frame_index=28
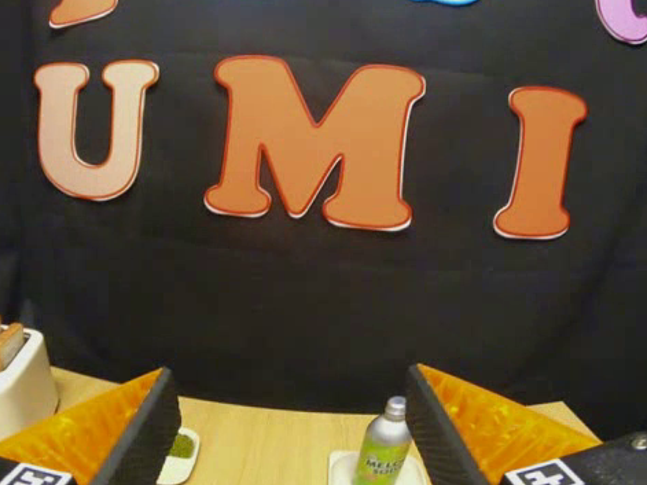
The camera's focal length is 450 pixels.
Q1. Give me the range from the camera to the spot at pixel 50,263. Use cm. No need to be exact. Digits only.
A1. 87

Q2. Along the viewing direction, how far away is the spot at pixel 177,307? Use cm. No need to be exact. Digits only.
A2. 83

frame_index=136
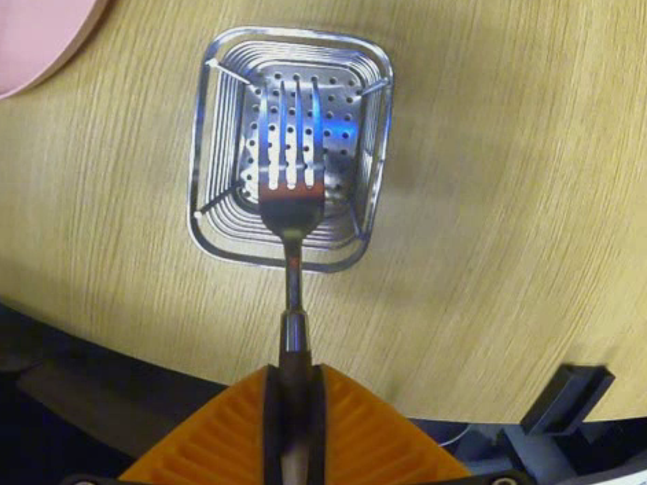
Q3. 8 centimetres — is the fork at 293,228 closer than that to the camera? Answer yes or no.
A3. no

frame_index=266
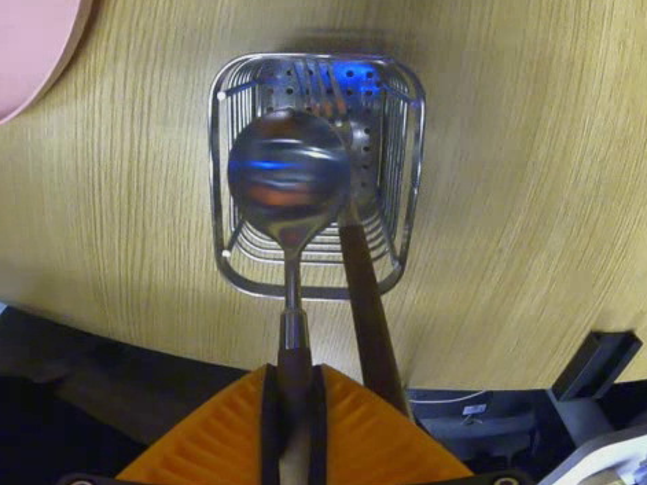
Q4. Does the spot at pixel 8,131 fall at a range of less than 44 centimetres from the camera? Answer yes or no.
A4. yes

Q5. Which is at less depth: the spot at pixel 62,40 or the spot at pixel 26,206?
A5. spot at pixel 62,40

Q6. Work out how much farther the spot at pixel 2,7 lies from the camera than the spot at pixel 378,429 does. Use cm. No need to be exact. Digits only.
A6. 9

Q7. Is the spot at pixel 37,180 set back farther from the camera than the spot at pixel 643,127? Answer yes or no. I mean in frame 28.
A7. yes

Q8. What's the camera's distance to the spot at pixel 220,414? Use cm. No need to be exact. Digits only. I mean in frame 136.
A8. 11

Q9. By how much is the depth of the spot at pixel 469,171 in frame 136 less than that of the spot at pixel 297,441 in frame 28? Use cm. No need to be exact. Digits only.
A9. 36

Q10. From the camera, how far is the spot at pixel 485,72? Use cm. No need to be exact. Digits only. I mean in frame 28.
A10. 71

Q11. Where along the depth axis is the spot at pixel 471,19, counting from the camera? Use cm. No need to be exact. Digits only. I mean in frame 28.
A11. 69

